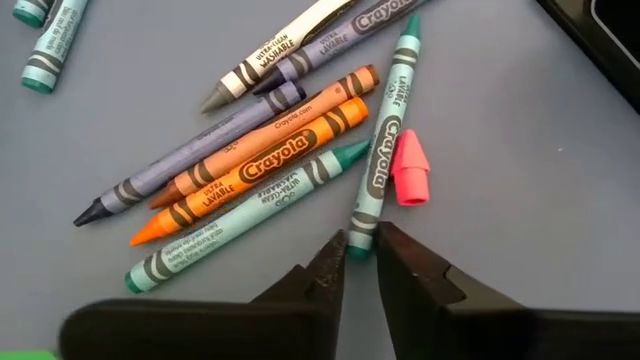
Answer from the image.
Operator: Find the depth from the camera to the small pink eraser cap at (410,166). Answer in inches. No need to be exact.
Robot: 4
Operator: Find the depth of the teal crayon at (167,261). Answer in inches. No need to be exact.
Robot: 4
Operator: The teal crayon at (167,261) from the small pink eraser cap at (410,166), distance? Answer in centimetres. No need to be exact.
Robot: 8
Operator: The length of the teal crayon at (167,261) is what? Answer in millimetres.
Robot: 93
